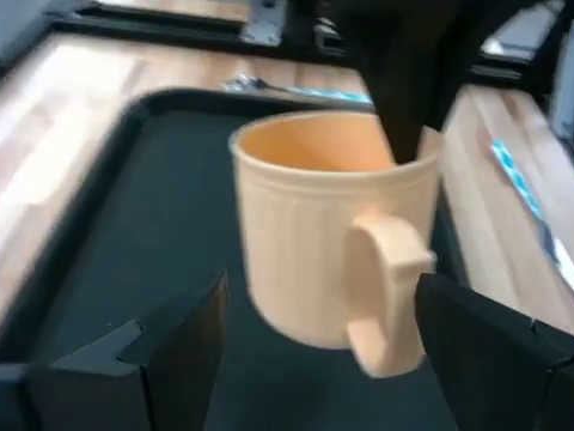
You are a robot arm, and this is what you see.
In the depth comparison of the spot at x=476, y=302 and the spot at x=427, y=189, the closer one is the spot at x=476, y=302.
The spot at x=75, y=267 has a depth from the camera of 12.7 inches.
From where the picture was taken, the spot at x=261, y=62 is about 22.3 inches away.
The spot at x=433, y=143 and the spot at x=229, y=370 differ in depth, and the closer of them is the spot at x=433, y=143.
The image puts the spot at x=109, y=155 at a depth of 15.4 inches.
